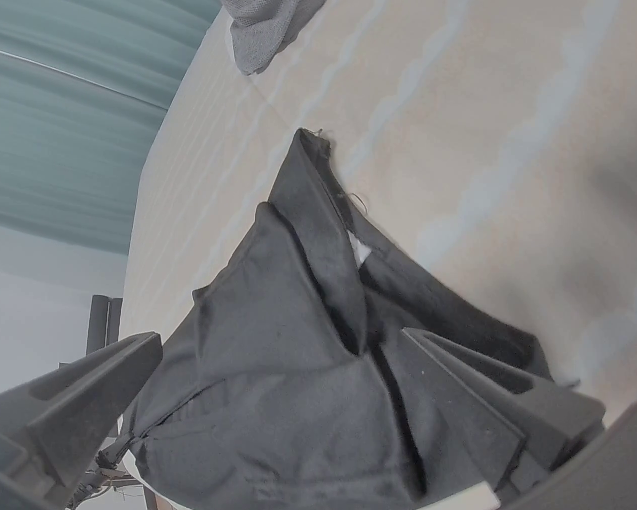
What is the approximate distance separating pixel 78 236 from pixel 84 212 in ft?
1.11

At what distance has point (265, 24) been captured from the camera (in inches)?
8.68

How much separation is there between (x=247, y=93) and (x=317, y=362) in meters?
0.32

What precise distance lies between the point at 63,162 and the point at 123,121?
0.59m

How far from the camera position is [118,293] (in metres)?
1.94

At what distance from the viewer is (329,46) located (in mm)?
183

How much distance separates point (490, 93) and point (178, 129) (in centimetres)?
77.5

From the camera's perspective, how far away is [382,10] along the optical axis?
0.14m

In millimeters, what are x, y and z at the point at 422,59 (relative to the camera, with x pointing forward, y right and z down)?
(124, 66, -110)

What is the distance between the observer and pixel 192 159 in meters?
0.42

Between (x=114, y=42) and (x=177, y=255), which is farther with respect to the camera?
(x=114, y=42)

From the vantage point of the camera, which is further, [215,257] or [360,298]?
[215,257]

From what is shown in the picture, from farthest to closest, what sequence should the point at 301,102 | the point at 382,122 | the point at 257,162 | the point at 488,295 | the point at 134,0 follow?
1. the point at 134,0
2. the point at 257,162
3. the point at 301,102
4. the point at 382,122
5. the point at 488,295

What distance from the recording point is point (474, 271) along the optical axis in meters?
0.10

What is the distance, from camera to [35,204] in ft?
4.20

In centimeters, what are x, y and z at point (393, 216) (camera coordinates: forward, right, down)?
(13.4, 4.0, -1.9)

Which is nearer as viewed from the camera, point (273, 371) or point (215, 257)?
point (273, 371)

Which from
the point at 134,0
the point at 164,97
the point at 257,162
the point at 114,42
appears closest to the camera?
the point at 257,162

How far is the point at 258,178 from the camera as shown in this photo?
234mm

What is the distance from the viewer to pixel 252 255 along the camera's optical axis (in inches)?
7.50

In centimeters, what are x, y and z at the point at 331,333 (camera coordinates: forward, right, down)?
(12.4, 0.7, 3.7)

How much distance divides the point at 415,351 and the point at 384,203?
7.8 centimetres

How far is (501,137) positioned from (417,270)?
70 millimetres
